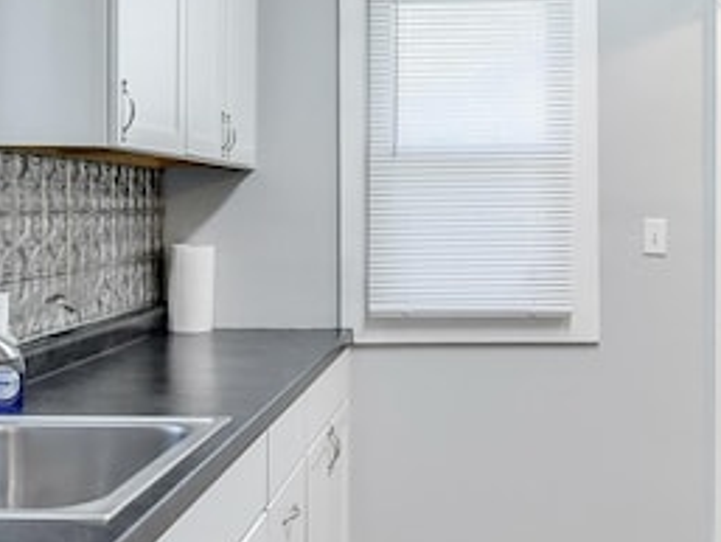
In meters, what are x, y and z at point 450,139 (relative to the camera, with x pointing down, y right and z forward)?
(-0.43, 0.29, 3.30)

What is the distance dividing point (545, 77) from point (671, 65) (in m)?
0.41

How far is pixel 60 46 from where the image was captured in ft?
7.01

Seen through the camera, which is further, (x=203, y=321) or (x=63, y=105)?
(x=203, y=321)

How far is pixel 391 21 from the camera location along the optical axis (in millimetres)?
3313

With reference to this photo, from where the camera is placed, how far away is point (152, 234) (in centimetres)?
341

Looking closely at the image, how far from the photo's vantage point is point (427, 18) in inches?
130

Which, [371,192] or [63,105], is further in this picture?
[371,192]

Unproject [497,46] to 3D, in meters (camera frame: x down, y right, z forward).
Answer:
(-0.72, 0.44, 3.26)

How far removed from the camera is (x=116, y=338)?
9.69 ft

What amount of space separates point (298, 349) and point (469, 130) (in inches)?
36.6

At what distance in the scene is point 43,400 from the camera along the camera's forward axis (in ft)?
7.18

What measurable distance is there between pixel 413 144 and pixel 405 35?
35cm

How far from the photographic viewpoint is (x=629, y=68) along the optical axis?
320 cm

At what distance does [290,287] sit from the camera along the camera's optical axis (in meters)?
3.42

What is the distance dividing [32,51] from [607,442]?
2.09m

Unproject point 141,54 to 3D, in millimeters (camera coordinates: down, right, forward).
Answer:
(-470, -466, 2297)

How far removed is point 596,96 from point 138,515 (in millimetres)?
2306

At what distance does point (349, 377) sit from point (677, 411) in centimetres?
107

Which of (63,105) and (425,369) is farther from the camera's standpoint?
(425,369)

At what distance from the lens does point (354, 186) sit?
335 cm
